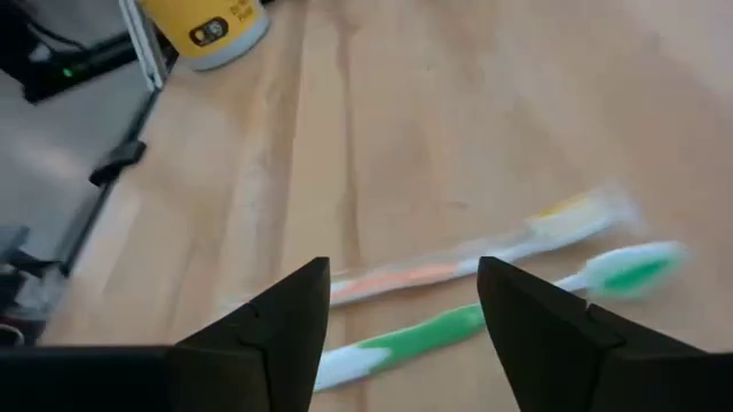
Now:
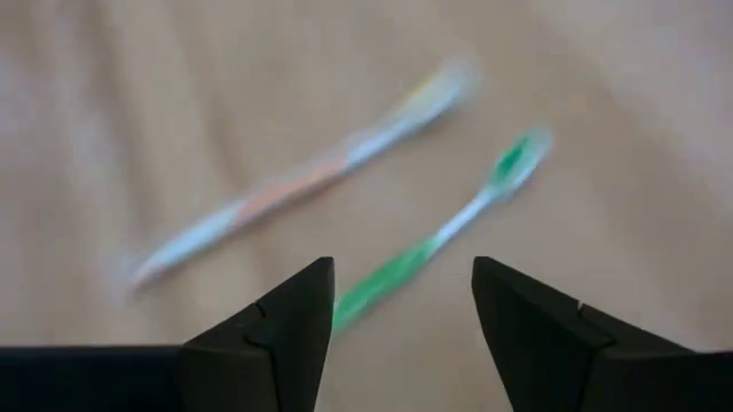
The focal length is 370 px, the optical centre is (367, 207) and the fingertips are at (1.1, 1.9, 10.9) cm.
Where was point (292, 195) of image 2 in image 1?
[392, 288]
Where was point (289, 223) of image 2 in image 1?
[383, 311]
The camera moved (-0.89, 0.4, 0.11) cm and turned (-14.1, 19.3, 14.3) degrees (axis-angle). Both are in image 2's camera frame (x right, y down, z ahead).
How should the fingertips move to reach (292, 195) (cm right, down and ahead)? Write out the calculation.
Same point in image 1: (392, 288)
Lens distortion: small
Without the rotation = (392, 288) rotated by (14.1, -19.3, -14.3) degrees = (275, 204)
Disparity in x = 275 − 292 = -17 px
Pixels from centre = 275 − 367 = -92 px
Depth = (focal length × move right − pixels from centre × move ahead) ÷ disparity = (370 × (-0.89) − (-92) × 0.11) ÷ (-17) = (-329.3 − (-10.12)) ÷ (-17) = -319.18 ÷ (-17) = 18.8 cm
Right of the camera = (x − centre x) × depth ÷ focal length = (292 − 367) × 18.8 ÷ 370 = -3.8 cm
Down from the camera = (y − centre y) × depth ÷ focal length = (195 − 207) × 18.8 ÷ 370 = -0.6 cm
Offset = (right, down, depth) − fingertips = (-3.8, -0.6, 18.8) − (1.1, 1.9, 10.9) = (-4.9, -2.5, 7.9) cm
Between the fingers? no
